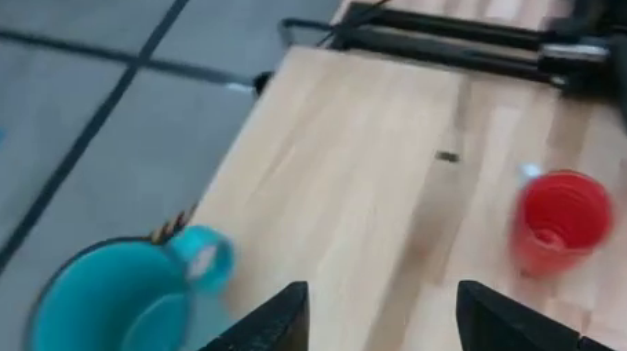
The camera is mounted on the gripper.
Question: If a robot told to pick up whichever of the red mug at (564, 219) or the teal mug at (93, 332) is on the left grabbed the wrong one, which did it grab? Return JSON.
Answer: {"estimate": "the red mug"}

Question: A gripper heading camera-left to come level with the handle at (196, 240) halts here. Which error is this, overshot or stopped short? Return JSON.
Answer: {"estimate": "stopped short"}

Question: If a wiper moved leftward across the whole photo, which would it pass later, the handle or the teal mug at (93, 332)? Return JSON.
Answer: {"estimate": "the teal mug"}

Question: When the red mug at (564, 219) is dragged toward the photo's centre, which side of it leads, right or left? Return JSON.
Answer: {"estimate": "left"}

